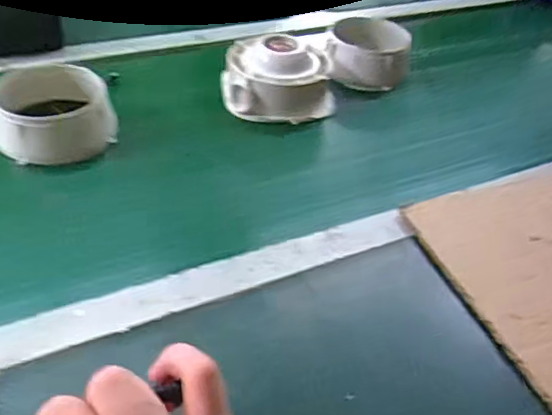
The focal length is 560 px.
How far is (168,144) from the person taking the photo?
663 mm

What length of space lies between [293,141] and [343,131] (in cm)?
6.3

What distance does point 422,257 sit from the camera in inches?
20.31

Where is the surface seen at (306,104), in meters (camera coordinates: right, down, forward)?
(0.037, -0.126, 0.680)

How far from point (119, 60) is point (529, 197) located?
52.0 cm

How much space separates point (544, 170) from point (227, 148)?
36.3cm

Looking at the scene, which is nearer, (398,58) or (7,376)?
(7,376)

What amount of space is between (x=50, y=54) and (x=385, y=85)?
44.3 cm

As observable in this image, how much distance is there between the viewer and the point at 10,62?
0.701 m

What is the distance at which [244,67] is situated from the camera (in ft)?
2.190

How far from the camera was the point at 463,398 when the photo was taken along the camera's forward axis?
0.410 metres

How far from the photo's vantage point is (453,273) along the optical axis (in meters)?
0.495

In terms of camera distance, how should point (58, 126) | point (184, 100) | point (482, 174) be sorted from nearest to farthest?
point (58, 126), point (482, 174), point (184, 100)

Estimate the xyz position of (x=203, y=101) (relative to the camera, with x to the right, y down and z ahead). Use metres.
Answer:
(-0.091, -0.134, 0.703)

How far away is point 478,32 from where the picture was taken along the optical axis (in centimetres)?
95.4

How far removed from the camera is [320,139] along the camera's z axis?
26.41 inches

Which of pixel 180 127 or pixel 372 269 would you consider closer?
pixel 372 269

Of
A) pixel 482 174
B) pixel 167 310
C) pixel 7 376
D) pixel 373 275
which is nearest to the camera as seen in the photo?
pixel 7 376

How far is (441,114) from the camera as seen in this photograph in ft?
2.455

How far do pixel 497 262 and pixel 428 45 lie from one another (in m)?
0.518

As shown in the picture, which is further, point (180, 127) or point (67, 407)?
point (180, 127)

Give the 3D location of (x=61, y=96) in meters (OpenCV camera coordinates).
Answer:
(-0.227, -0.117, 0.589)

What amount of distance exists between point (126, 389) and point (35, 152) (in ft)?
1.337
